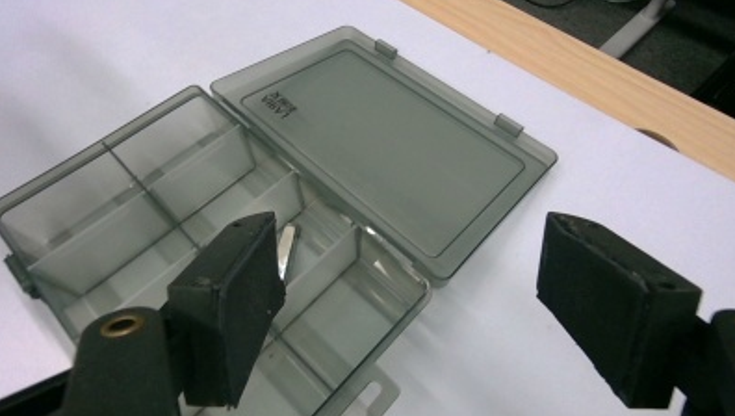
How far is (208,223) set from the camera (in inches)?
9.91

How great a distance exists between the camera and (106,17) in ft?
1.148

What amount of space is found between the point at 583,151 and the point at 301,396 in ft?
0.799

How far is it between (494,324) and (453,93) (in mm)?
170

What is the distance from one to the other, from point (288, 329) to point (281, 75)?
0.186 m

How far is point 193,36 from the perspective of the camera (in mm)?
342

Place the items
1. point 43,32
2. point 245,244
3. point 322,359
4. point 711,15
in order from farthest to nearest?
point 711,15, point 43,32, point 322,359, point 245,244

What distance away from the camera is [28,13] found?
35.0 centimetres

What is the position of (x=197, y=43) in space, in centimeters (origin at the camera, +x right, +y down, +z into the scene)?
(-14.1, -13.7, 33.8)

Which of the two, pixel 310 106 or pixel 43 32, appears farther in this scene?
pixel 43 32

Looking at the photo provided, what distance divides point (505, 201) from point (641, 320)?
19.9 cm

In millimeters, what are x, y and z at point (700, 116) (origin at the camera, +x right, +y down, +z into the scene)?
(277, -76, 329)

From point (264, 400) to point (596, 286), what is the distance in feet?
0.577

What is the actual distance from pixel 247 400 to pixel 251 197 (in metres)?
0.121

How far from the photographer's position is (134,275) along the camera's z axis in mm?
235

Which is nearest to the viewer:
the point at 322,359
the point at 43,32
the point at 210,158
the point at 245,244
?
the point at 245,244

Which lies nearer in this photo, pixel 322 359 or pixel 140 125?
pixel 322 359

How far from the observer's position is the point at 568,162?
0.277 metres

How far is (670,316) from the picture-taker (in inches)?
2.60

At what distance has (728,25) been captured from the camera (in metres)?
1.365

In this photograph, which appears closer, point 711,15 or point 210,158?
point 210,158

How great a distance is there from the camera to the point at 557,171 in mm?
274

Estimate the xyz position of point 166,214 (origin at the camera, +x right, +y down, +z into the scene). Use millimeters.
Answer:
(-117, 4, 235)
